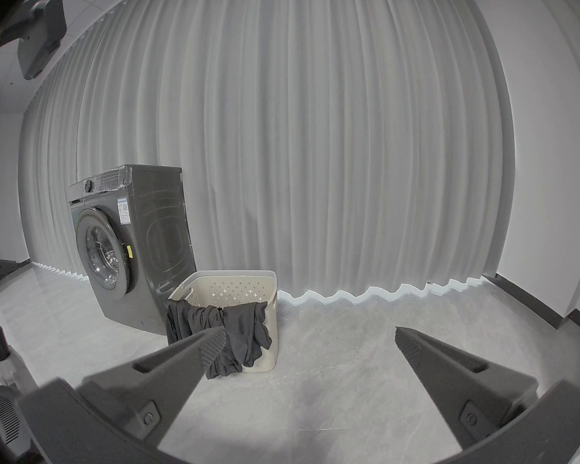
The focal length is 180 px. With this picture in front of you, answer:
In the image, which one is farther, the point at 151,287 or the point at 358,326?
the point at 358,326

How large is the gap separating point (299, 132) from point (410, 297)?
48.15 inches

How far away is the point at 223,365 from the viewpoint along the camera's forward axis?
0.527 meters

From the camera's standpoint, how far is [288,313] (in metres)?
1.013

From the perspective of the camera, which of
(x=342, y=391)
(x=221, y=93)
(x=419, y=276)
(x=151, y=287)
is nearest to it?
(x=342, y=391)

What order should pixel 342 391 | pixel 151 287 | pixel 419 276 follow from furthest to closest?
pixel 419 276 → pixel 151 287 → pixel 342 391

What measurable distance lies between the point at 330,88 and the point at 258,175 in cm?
59.6

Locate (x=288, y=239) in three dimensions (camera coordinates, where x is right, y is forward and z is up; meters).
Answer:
(-0.011, 1.040, -0.039)

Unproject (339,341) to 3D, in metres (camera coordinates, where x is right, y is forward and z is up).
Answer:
(0.232, 0.774, -0.524)

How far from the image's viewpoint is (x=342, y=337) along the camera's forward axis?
2.611 ft

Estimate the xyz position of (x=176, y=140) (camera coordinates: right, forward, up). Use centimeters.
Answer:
(-71.2, 98.0, 56.5)

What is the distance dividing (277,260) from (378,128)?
936 mm

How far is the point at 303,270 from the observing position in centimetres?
106.9

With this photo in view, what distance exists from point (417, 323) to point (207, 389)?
3.476 feet

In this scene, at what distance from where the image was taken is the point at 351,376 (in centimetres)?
57.8

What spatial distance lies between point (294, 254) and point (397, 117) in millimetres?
967

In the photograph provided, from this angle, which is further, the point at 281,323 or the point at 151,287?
the point at 281,323

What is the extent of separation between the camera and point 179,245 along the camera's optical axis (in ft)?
3.155

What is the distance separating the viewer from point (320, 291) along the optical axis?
1118 millimetres

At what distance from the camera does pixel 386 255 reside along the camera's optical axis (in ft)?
3.333

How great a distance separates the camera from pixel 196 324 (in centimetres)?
52.9

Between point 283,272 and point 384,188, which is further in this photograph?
point 283,272

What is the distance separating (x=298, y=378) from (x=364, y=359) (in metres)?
0.293
